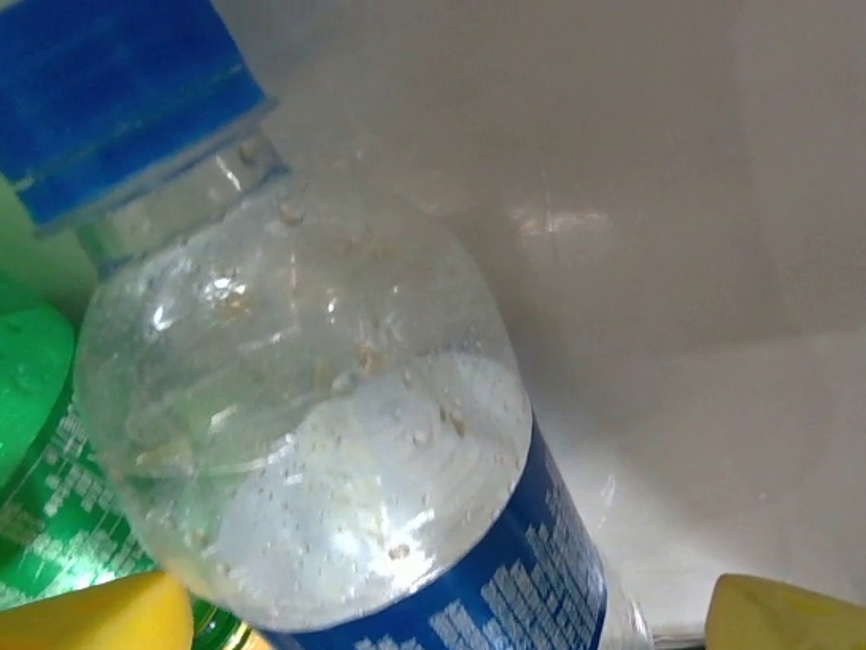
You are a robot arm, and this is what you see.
**Question:** Suppose the image is a map with north at the top. Is the green bottle @ <34, 528> north of the cap @ <75, 94>?
**Answer:** No.

**Question:** If a depth image from this camera shows near things brighter, would the green bottle @ <34, 528> appear brighter than the cap @ <75, 94>?
**Answer:** No.

**Question:** Suppose the green bottle @ <34, 528> and the cap @ <75, 94> were shifted, keeping their distances from the camera, so it looked straight through both. Which would be at the back, the cap @ <75, 94> or the green bottle @ <34, 528>?
**Answer:** The green bottle.

**Question:** Sliding the cap @ <75, 94> straight sideways out of the frame, which way is the shorter trip, right or left?
**Answer:** Left.

